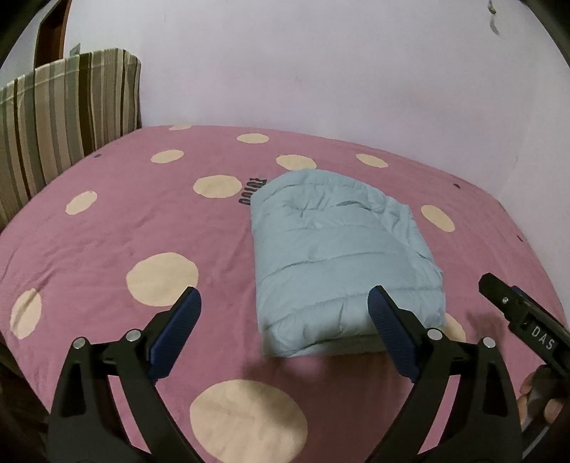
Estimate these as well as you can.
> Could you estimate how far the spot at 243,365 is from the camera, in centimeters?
Maybe 17.4 centimeters.
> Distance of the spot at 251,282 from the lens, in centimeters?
Depth: 25.3 centimeters.
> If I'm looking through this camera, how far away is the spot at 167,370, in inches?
2.6 inches or so.
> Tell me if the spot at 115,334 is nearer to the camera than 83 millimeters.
no
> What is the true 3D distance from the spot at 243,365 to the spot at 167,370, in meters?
approx 0.127 meters
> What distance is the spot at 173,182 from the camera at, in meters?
Somewhere near 0.416 meters.
